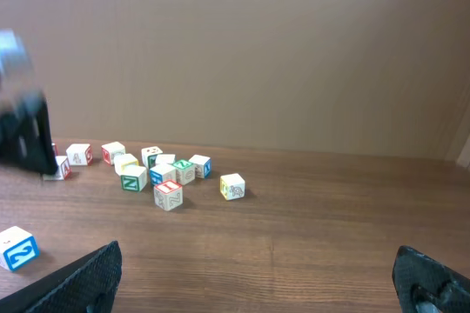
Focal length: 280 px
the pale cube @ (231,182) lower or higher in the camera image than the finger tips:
higher
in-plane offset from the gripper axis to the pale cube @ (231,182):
1.7 in left, 5.8 in down
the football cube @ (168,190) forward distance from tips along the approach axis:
10.8 in
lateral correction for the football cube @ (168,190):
left
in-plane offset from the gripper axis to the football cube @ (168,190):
5.1 in left, 5.6 in down
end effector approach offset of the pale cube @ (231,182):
12.2 in
